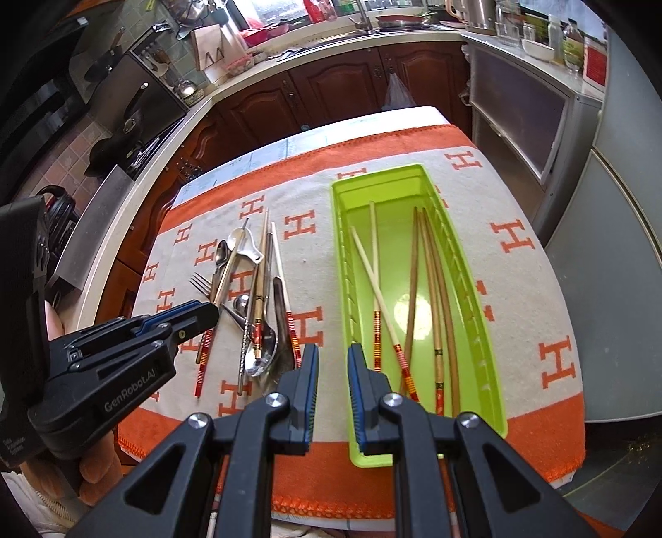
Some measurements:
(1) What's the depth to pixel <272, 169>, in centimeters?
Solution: 43.7 cm
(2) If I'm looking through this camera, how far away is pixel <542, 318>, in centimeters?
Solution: 19.1 cm
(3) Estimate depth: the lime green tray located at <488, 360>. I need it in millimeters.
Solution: 164 mm
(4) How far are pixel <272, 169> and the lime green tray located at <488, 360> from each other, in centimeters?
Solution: 45.5 cm
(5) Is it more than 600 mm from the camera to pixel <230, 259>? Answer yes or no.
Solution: no
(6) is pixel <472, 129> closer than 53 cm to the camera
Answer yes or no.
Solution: no
